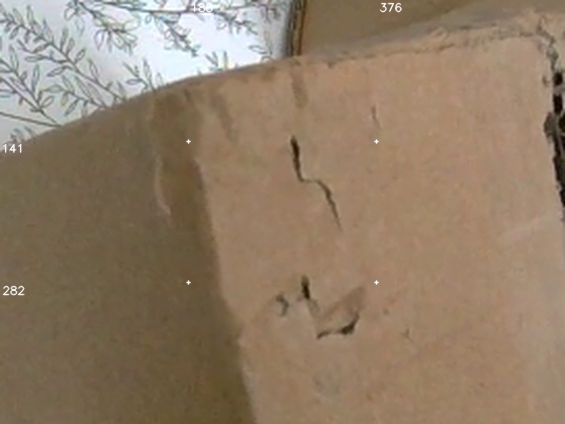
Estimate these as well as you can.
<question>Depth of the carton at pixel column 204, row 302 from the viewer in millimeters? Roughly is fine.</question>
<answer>72 millimetres</answer>
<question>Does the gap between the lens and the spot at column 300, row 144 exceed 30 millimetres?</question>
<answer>Yes</answer>
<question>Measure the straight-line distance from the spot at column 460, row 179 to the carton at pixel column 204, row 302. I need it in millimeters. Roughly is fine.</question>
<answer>36 millimetres</answer>
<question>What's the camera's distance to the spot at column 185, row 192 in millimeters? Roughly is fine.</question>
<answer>71 millimetres</answer>
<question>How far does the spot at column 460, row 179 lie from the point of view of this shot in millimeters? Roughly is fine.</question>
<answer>93 millimetres</answer>
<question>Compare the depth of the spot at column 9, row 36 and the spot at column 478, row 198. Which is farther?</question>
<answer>The spot at column 9, row 36</answer>
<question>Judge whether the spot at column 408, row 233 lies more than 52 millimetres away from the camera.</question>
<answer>Yes</answer>
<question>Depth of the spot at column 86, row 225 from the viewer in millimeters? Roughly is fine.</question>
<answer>82 millimetres</answer>
